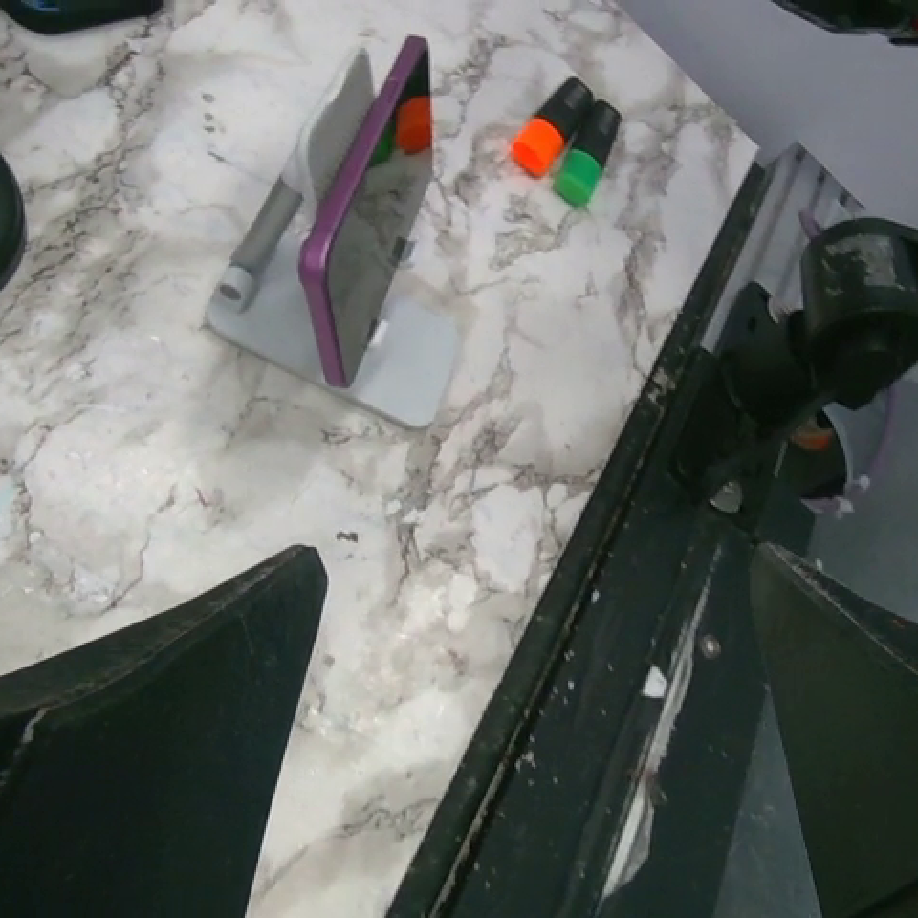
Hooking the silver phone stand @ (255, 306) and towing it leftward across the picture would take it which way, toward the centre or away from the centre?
Away from the centre.
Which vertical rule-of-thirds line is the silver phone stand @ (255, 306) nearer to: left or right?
Left.
